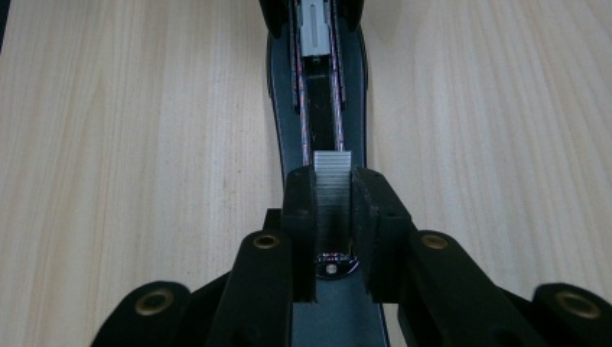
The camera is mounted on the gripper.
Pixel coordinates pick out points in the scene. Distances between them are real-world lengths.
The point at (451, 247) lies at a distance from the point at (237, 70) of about 15 cm.
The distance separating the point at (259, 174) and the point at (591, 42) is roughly 19 cm.
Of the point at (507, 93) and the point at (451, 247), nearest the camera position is the point at (451, 247).
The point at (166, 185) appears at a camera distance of 17 cm.
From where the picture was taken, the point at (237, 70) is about 18 cm away.
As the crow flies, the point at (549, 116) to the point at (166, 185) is 21 cm.
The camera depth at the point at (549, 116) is 16 cm.
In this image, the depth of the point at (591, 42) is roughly 17 cm.
